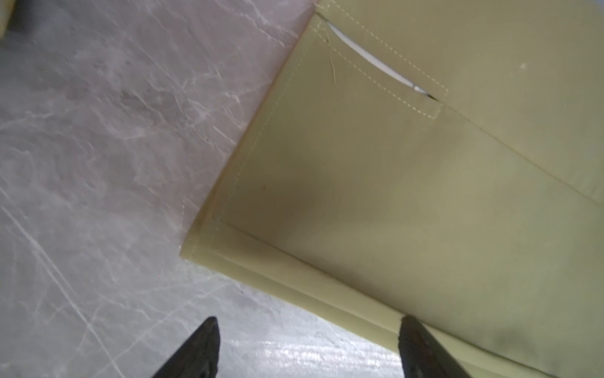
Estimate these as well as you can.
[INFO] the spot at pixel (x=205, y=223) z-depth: 14.9 cm
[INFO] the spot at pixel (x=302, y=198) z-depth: 15.1 cm
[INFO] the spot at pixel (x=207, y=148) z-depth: 14.7 cm
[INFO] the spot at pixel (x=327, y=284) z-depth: 15.4 cm
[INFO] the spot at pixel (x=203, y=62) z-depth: 14.5 cm
